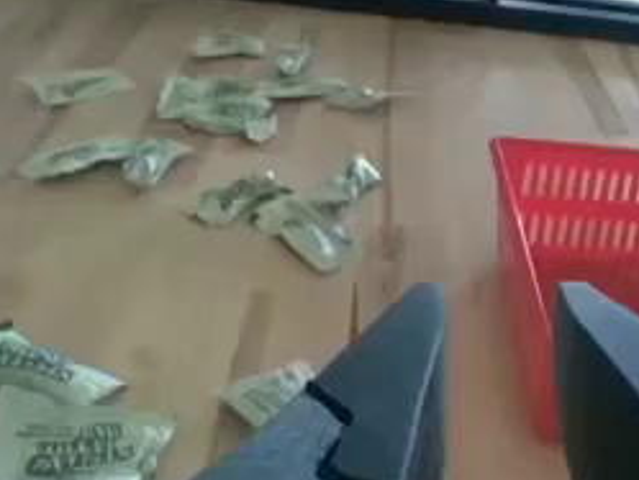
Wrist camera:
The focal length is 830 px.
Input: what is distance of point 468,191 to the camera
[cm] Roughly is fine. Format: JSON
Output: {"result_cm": 46}
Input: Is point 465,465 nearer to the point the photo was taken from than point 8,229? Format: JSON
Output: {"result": true}
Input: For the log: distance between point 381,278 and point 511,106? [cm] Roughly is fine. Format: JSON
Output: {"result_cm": 24}
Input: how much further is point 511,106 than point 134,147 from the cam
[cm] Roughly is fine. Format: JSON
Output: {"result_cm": 10}
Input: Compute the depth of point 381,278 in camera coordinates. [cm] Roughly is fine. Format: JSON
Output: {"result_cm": 38}
